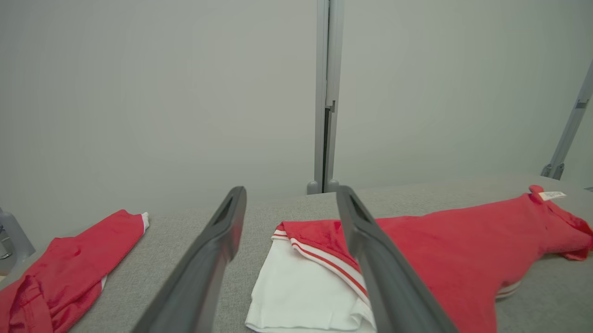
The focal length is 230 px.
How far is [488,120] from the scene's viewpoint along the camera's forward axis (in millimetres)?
785

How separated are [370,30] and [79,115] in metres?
0.802

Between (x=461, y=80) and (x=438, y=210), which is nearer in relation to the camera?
(x=438, y=210)

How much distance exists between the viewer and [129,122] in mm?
588

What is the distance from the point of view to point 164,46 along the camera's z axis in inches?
21.30

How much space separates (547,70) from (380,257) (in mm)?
1163

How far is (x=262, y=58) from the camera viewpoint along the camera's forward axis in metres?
0.597

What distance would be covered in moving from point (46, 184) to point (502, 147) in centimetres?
152.1

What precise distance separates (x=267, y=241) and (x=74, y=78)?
0.638 meters

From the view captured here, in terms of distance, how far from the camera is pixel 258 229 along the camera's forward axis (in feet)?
1.095

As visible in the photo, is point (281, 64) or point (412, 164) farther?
point (412, 164)

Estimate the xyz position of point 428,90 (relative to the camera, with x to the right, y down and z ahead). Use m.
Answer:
(0.416, -0.275, 0.712)

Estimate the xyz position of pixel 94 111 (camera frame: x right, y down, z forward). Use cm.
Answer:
(-52.1, -16.9, 55.9)

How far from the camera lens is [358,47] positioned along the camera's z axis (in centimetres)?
63.2

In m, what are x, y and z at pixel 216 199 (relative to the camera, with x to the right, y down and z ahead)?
(-0.259, 0.072, 0.721)

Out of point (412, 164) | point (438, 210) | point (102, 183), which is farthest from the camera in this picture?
point (412, 164)

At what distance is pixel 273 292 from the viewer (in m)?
0.228

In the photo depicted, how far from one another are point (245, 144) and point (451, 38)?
69.3 cm

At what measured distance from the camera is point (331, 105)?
2.246 feet

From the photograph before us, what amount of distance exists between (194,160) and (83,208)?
0.367 metres

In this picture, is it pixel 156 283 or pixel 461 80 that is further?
pixel 461 80

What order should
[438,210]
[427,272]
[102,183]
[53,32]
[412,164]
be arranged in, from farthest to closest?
[412,164], [102,183], [53,32], [438,210], [427,272]

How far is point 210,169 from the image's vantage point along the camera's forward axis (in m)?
0.680
